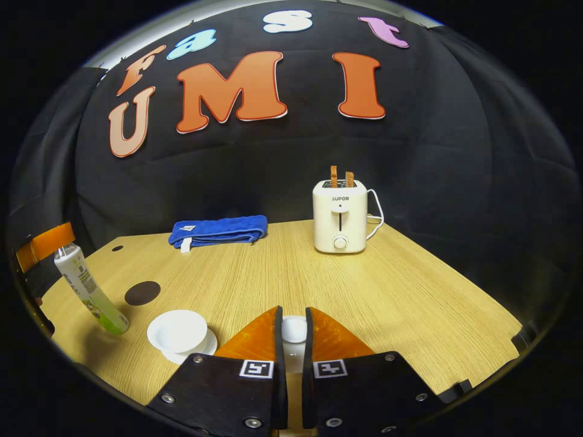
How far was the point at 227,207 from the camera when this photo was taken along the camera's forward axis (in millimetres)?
654

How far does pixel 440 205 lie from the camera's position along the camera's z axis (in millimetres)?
522

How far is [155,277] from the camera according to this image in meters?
0.363

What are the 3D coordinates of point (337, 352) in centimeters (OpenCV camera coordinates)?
(2.3, 7.3, 7.0)

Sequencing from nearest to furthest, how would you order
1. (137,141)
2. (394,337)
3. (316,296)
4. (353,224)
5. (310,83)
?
(394,337)
(316,296)
(353,224)
(310,83)
(137,141)

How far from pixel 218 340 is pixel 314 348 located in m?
0.200

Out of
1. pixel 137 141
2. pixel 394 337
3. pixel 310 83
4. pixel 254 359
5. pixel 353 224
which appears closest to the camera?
pixel 254 359

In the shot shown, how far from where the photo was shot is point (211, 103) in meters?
0.479

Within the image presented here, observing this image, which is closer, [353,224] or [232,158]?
[353,224]

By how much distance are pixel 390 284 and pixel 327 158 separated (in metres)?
0.454

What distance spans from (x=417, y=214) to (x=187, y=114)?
0.875m

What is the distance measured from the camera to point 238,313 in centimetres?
26.3

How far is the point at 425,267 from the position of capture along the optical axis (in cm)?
30.8

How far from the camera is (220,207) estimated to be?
25.73 inches

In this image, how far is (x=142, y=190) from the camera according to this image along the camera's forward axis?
0.596 metres

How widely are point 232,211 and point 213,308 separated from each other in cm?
44.4

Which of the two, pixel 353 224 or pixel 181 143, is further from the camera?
pixel 181 143

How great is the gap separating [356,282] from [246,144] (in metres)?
0.526

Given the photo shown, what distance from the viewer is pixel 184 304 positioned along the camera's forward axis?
27.7cm

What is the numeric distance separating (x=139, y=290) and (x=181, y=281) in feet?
0.353

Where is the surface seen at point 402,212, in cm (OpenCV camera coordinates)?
(39.6, -2.6, 61.2)

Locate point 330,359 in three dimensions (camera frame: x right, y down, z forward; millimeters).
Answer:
(18, 74, 67)
